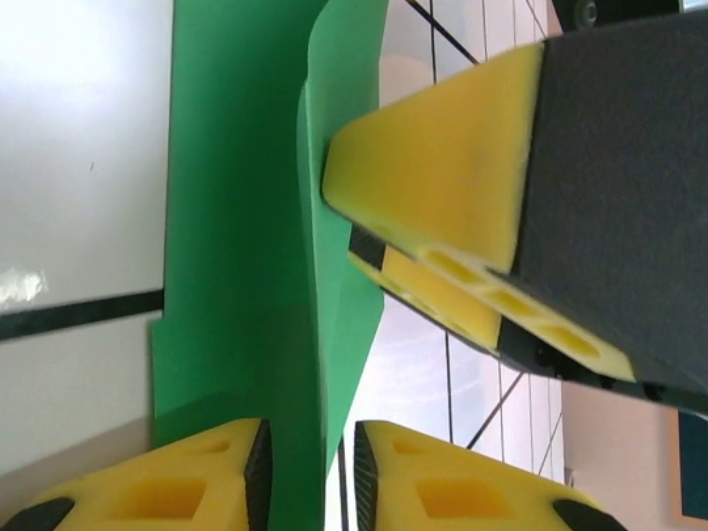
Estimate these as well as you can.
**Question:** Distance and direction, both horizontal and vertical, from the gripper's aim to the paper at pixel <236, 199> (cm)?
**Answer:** left 1.6 cm / up 3.4 cm

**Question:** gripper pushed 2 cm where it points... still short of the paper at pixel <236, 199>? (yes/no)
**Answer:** yes

